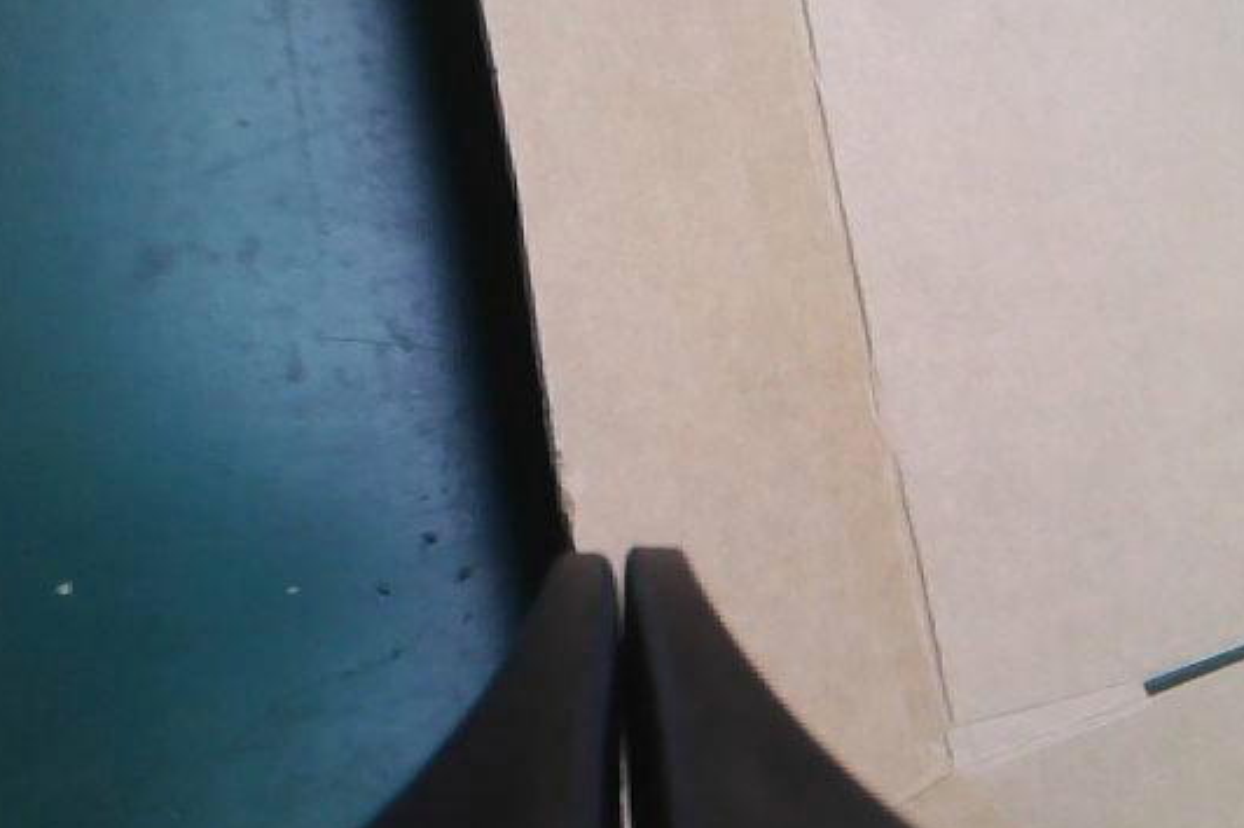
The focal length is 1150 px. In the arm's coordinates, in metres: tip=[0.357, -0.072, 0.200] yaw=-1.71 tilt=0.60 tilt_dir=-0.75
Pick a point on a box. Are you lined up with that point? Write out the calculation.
Box: pixel (994, 251)
Where the gripper would land, going straight down: (395, 559)
Gap right in the picture ≈ 0.154 m
Gap up in the picture ≈ 0.071 m
Picture right, in the arm's axes = (cos(yaw), sin(yaw)) = (cos(-1.71), sin(-1.71)) = (-0.139, -0.990)
Picture up, in the arm's axes = (-sin(yaw), cos(yaw)) = (0.990, -0.139)
Move = gap right · picture right + gap up · picture up = 0.154 · (-0.139, -0.990) + 0.071 · (0.990, -0.139) = (0.049, -0.162) m
New position = tip + move = (0.357, -0.072) + (0.049, -0.162) = (0.406, -0.234) m
Distance to move = √(0.049² + (-0.162)²) = 0.169 m
Lined up (within 0.02 m)? 0.169 ≥ 0.02, so no
